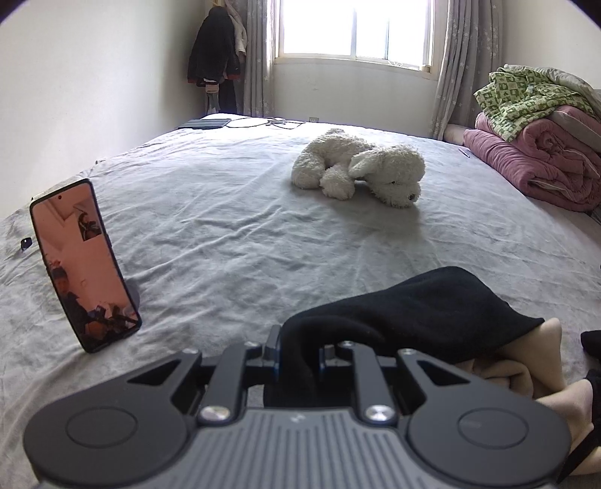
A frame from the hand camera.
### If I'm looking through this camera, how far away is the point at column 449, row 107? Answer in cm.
176.6 centimetres

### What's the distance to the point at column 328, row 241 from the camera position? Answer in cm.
39.8 centimetres

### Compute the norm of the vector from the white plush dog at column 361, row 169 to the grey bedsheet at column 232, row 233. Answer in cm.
25.9 centimetres

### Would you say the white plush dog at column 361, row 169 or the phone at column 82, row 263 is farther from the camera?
The white plush dog

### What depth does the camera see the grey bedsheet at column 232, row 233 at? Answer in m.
0.405 metres

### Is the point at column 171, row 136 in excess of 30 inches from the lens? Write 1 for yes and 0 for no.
1

